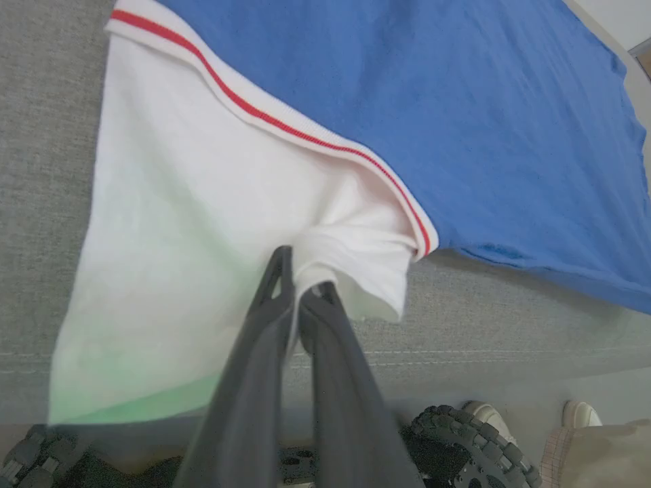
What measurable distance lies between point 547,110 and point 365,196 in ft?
0.776

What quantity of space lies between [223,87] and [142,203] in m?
0.065

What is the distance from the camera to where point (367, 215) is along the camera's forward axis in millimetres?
163

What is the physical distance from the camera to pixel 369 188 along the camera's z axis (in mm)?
171

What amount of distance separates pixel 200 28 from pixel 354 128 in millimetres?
89

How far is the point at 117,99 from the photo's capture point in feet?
0.375

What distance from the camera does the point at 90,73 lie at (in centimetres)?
11.5

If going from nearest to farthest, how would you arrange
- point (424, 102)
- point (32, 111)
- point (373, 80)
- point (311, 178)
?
1. point (32, 111)
2. point (311, 178)
3. point (373, 80)
4. point (424, 102)

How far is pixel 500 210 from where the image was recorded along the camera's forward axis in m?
0.245

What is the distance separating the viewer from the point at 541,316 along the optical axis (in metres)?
0.277

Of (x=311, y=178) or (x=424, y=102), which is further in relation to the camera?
(x=424, y=102)

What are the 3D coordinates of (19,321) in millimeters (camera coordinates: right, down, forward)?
(-100, 26, 97)

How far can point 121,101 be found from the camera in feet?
0.375

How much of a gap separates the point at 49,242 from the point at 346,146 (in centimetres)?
13.2

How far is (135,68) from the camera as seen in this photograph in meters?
0.115

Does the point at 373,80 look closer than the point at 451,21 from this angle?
Yes

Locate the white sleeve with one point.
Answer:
(179, 238)

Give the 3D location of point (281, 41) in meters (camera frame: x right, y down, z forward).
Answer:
(-0.022, -0.103, 0.164)
